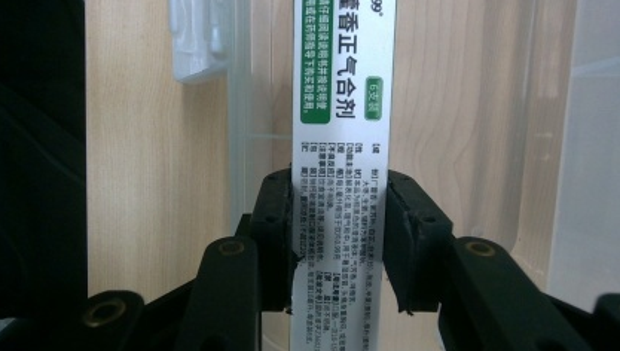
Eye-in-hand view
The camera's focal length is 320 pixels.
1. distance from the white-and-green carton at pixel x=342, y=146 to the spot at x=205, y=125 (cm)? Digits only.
14.8
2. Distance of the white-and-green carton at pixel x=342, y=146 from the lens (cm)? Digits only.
9.2
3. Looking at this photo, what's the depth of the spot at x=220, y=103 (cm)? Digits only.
21.4
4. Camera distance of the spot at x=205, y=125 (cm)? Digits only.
21.5
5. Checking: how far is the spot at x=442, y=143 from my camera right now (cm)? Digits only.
22.1
